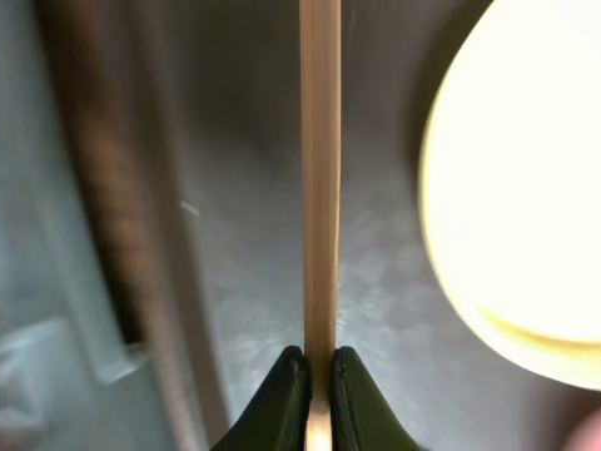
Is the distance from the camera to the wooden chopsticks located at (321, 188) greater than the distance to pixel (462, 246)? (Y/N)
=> N.
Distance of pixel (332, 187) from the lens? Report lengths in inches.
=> 3.4 inches.
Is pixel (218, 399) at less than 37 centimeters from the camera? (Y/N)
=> Y.
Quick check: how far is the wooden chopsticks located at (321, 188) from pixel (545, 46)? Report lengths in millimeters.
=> 147 millimeters.
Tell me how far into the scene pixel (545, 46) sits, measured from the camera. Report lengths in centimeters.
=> 17.0 centimeters.
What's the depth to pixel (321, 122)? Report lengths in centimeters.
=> 8.3 centimeters.
